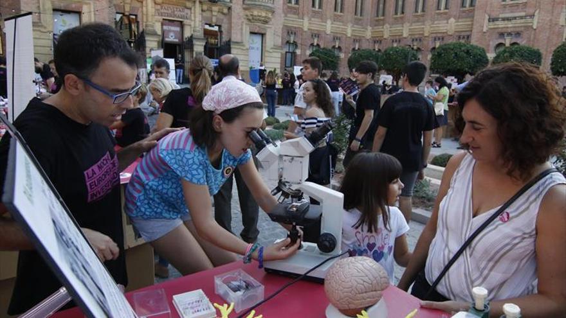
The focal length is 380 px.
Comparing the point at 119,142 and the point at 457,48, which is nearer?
the point at 119,142

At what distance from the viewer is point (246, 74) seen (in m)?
24.1

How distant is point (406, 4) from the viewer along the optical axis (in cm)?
3058

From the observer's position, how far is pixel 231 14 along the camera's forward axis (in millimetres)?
23141

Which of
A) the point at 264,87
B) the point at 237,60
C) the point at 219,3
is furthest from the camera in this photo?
the point at 219,3

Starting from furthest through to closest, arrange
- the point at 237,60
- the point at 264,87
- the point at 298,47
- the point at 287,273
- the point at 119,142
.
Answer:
the point at 298,47
the point at 264,87
the point at 237,60
the point at 119,142
the point at 287,273

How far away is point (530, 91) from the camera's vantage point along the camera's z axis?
1331mm

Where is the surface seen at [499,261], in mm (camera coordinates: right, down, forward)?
(790, 375, 1371)

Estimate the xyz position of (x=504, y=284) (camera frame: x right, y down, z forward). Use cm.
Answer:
(82, 47, 140)

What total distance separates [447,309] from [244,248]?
0.83 m

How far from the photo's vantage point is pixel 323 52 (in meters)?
26.7

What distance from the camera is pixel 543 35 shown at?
23781 mm

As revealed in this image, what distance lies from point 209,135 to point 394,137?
2.61 m

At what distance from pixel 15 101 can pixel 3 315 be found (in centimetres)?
195

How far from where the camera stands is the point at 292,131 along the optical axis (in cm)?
468

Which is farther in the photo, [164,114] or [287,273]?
[164,114]

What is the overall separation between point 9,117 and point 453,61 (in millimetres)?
21676

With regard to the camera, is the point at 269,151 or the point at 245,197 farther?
the point at 245,197

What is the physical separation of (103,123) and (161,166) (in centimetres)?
33

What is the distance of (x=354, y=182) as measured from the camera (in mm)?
2043

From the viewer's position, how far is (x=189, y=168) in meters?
1.66

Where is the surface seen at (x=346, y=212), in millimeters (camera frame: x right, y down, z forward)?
(340, 290, 2020)

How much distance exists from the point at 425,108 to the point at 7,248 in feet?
11.9
